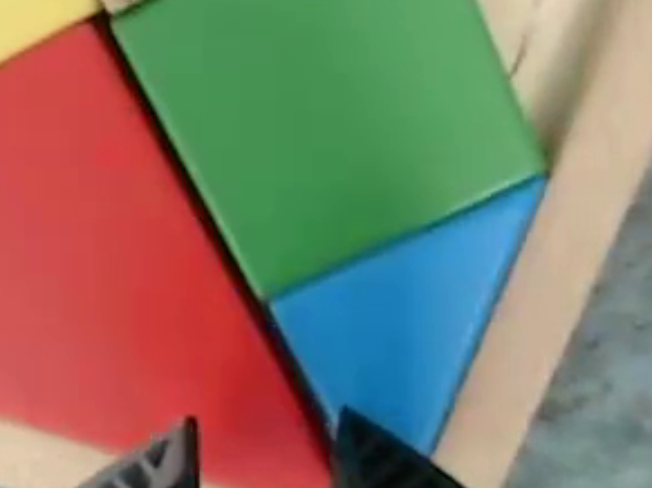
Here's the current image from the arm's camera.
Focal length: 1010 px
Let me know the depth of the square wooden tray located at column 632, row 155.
About 0.112m
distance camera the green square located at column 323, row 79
About 0.110m
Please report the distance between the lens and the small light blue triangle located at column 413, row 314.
About 0.116m
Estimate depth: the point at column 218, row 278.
About 0.115m
